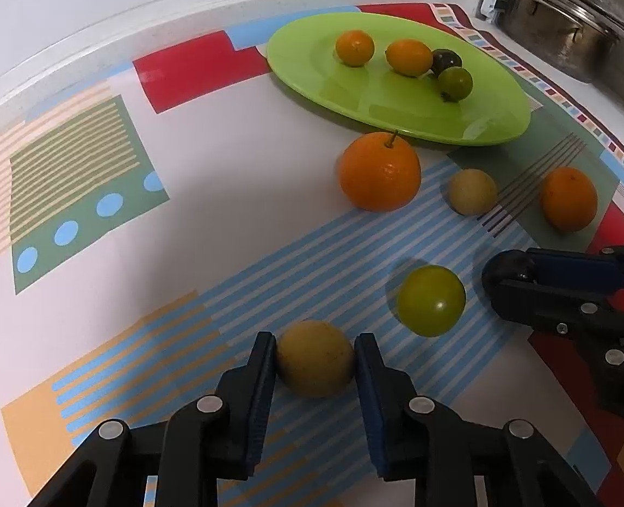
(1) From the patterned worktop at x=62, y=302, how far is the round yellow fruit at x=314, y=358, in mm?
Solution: About 125 millimeters apart.
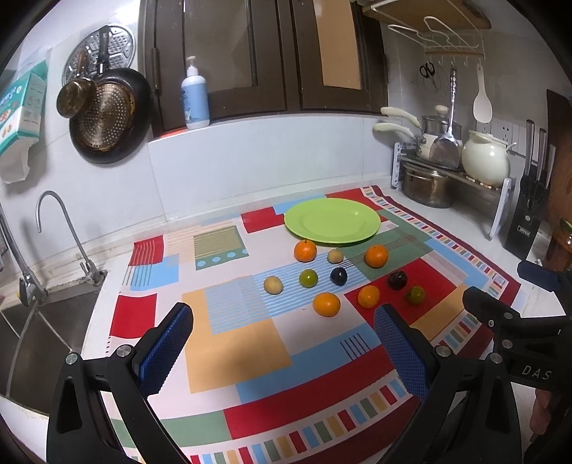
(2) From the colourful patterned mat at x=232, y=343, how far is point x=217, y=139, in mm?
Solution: About 424 millimeters apart.
